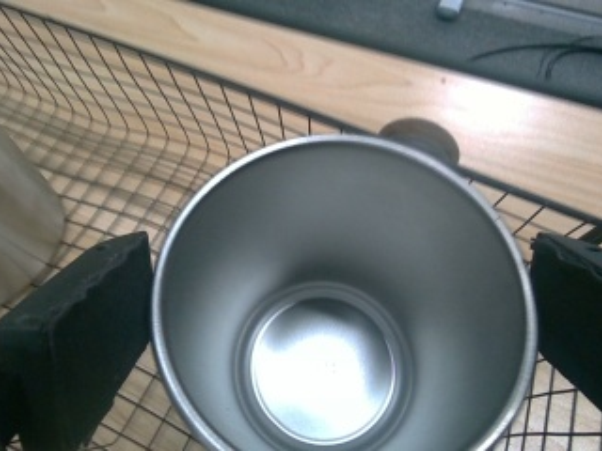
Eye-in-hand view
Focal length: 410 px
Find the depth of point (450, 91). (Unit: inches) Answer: 10.5 in
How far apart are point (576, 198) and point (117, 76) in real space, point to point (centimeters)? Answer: 29.4 cm
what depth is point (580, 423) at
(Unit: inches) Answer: 6.7 in
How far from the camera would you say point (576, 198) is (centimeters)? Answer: 22.5 cm
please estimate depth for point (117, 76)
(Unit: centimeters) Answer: 27.4 cm
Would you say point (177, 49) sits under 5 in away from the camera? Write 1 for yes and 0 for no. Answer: 0
